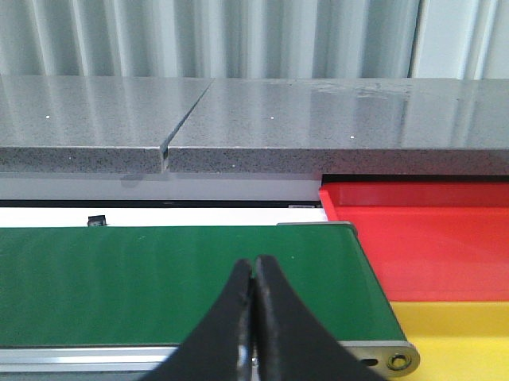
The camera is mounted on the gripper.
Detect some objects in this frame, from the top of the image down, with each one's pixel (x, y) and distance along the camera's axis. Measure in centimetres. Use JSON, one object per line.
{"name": "small black clip", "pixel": [99, 220], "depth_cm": 51.3}
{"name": "red panel", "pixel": [421, 241], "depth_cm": 48.3}
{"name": "green panel", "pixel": [60, 286], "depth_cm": 30.6}
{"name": "yellow panel", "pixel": [462, 341], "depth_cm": 33.7}

